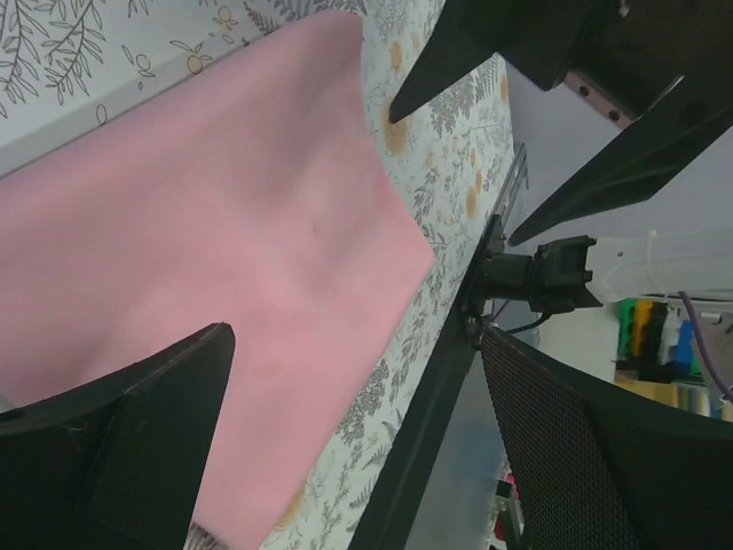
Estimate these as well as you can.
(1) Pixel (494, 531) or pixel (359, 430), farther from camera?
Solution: pixel (494, 531)
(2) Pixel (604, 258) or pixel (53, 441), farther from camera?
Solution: pixel (604, 258)
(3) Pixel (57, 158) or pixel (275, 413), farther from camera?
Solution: pixel (275, 413)
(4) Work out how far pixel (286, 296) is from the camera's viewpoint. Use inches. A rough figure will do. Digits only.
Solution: 9
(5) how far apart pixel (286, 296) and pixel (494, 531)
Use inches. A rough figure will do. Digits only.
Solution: 33
